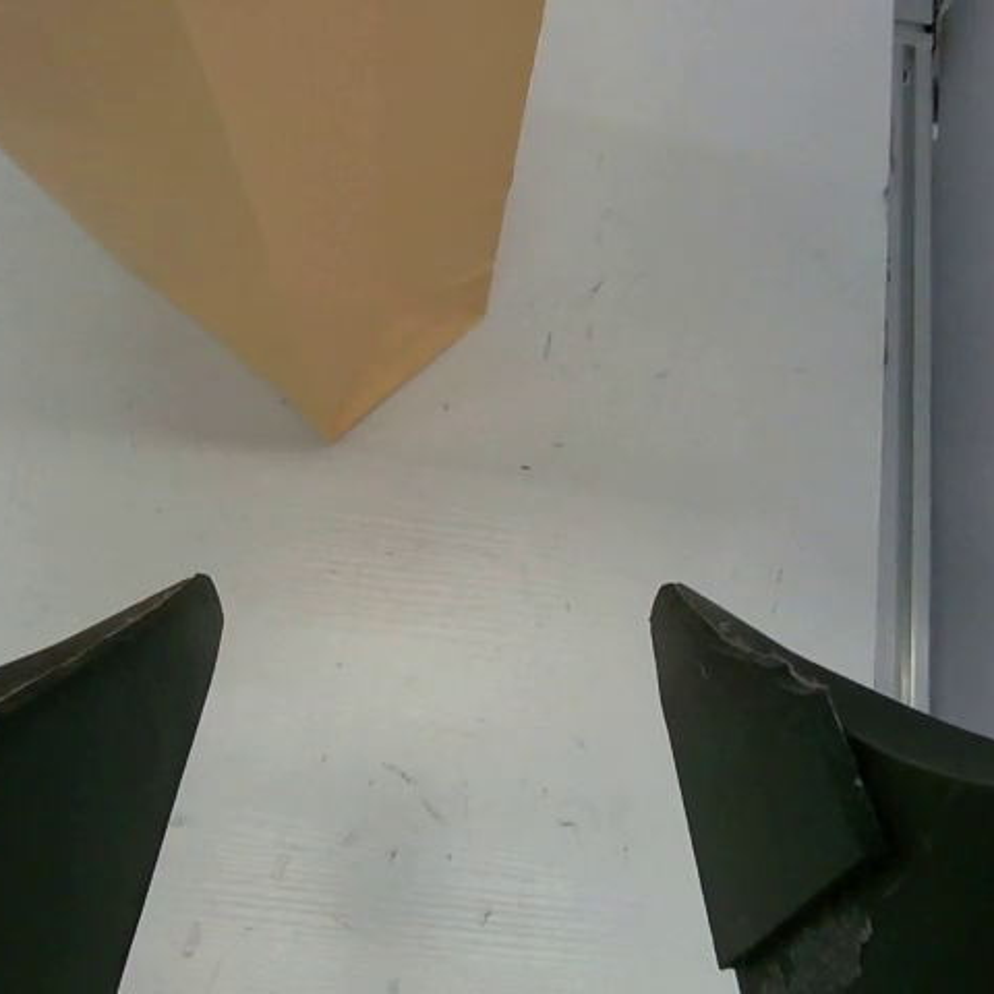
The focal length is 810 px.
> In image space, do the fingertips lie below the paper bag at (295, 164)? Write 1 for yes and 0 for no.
1
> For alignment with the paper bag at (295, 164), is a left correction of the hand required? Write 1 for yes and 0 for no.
1
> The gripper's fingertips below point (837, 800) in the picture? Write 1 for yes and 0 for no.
0
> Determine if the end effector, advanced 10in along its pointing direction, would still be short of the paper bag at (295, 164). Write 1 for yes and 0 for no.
0
